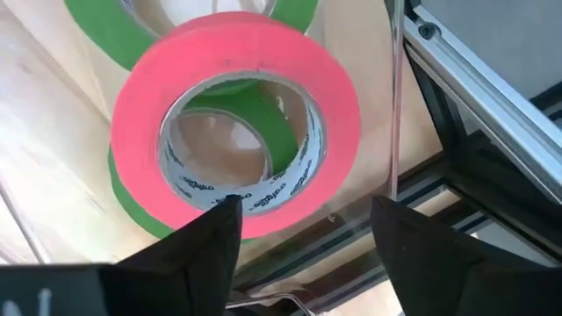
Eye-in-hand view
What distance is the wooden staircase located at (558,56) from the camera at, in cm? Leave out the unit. not in the image
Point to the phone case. can't see any phone case
